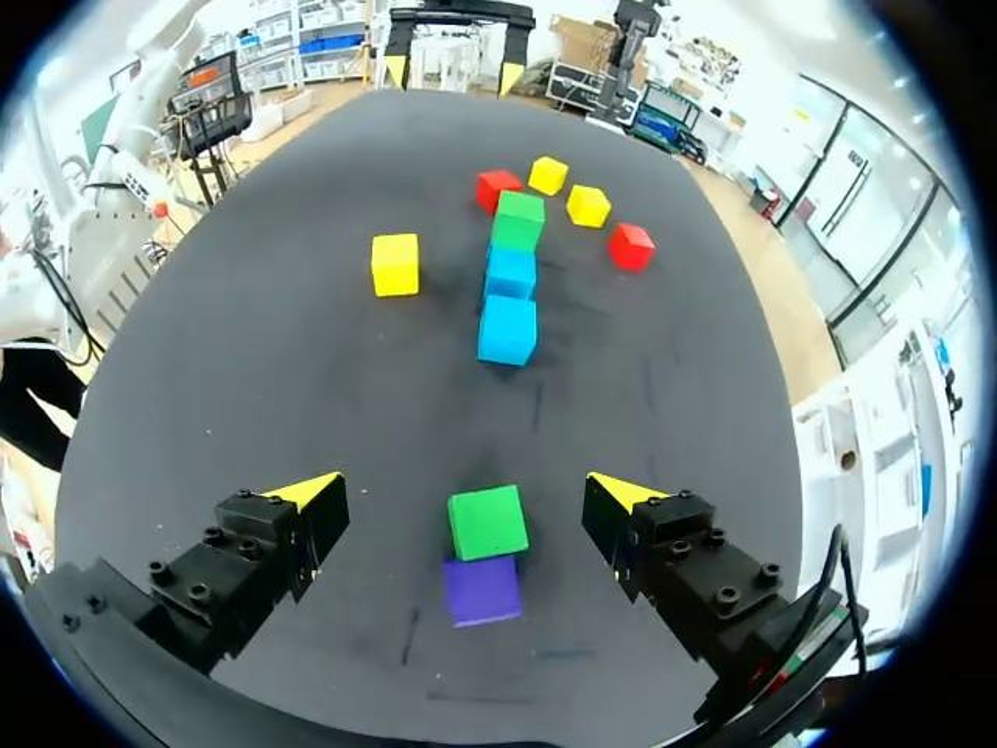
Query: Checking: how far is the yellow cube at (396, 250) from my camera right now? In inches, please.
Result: about 8 in
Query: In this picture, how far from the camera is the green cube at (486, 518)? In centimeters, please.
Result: about 13 cm
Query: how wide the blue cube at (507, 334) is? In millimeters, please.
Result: about 33 mm
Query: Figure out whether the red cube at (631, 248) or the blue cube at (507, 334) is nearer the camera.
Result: the blue cube
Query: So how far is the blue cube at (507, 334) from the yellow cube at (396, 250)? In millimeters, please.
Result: about 92 mm
